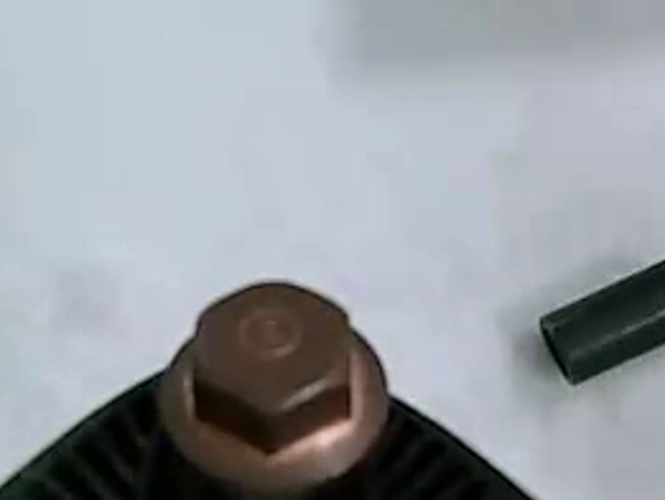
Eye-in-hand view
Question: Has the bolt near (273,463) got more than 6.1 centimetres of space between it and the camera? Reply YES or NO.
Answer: YES

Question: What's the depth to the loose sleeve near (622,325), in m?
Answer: Looks like 0.262 metres.

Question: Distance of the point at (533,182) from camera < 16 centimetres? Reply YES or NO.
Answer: NO

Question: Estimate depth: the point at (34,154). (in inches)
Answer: Roughly 11.8 inches from the viewpoint.

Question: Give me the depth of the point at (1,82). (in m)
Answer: The point at (1,82) sits about 0.304 metres away.

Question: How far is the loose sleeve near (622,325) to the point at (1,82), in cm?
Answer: Roughly 17.1 centimetres in a straight line.

